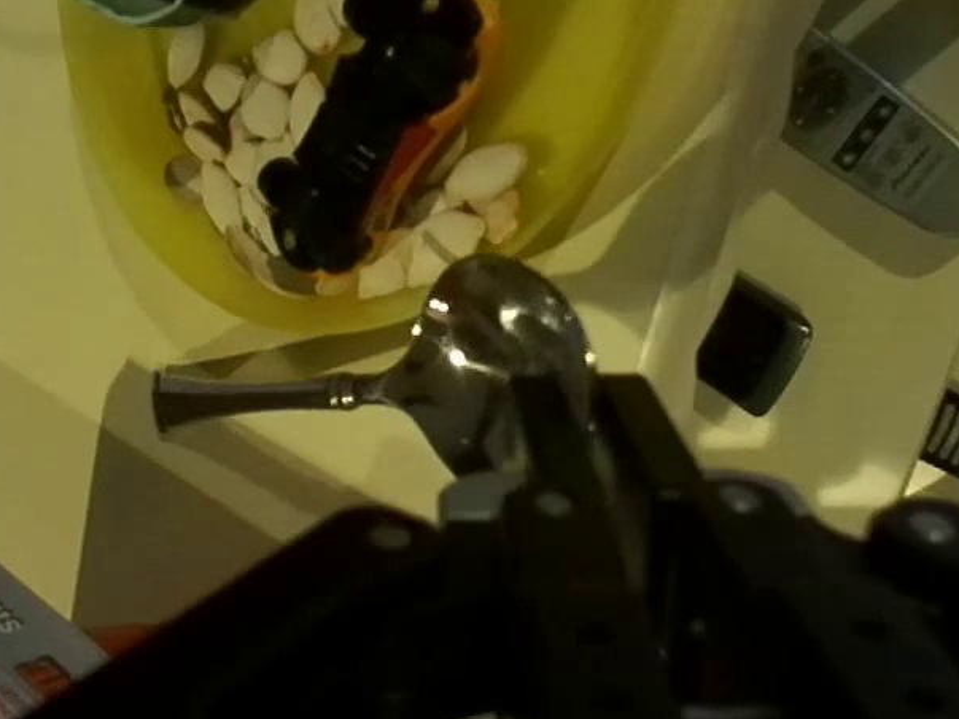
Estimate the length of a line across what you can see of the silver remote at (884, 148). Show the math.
Actual span ≈ 4.6 cm
Endpoints: (855, 188), (918, 104)
Apparent span = √((918 - 855)² + (188 - 104)²) = 105 px
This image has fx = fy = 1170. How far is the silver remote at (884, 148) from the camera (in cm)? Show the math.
Depth = focal length · actual span / apparent span = 1170 · 4.6 / 105 = 51.3 cm
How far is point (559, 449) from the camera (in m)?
0.14
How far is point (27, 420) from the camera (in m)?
0.38
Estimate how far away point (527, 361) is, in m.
0.17
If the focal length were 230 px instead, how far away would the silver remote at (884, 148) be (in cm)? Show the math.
Depth = focal length · actual span / apparent span = 230 · 4.6 / 105 = 10.1 cm
